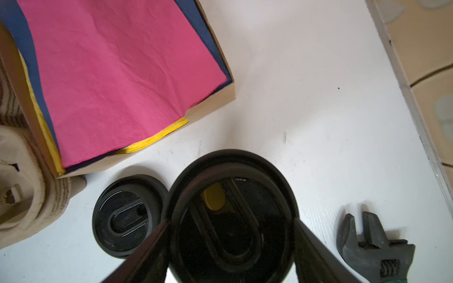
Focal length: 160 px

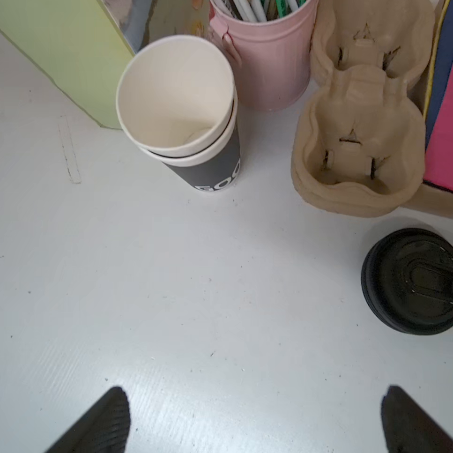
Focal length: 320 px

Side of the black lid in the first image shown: left.
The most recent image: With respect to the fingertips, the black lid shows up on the right side of the frame.
